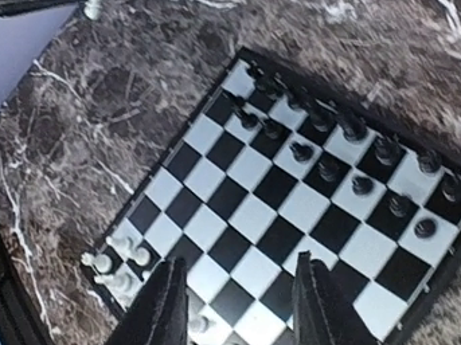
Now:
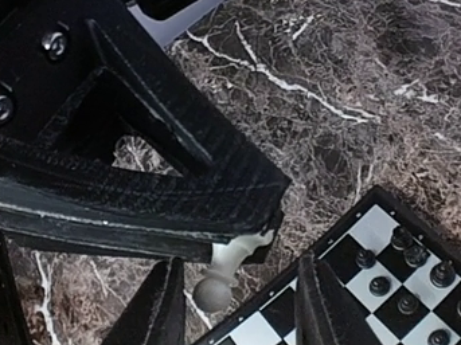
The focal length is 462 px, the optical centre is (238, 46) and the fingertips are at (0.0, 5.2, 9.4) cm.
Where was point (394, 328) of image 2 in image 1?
[265, 151]
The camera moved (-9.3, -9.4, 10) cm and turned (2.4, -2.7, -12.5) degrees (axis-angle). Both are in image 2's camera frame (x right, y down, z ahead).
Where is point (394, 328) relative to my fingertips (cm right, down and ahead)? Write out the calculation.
Same point in image 1: (265, 151)
Lens distortion: too large to triangulate
Depth ~ 28.0 cm
Right of the camera ~ 11.3 cm
Down from the camera ~ 20.5 cm
From the fingertips = (right, down, depth) - fingertips = (11.3, 20.5, 28.0) - (0.0, 5.2, 9.4) = (11.3, 15.3, 18.6) cm
Between the fingers? no
